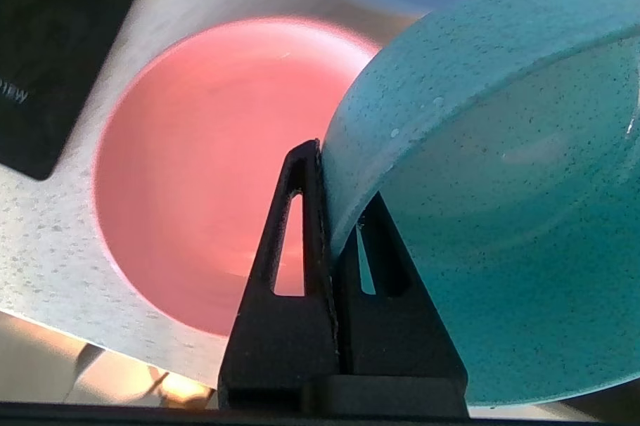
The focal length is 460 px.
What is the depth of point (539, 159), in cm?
16.9
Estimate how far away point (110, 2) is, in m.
0.250
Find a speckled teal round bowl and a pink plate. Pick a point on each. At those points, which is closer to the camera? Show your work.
Speckled teal round bowl: pixel (579, 202), depth ~ 17.5 cm
Pink plate: pixel (235, 96), depth ~ 27.3 cm
Compare the depths: 17.5 < 27.3
Answer: speckled teal round bowl
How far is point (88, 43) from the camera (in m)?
0.256
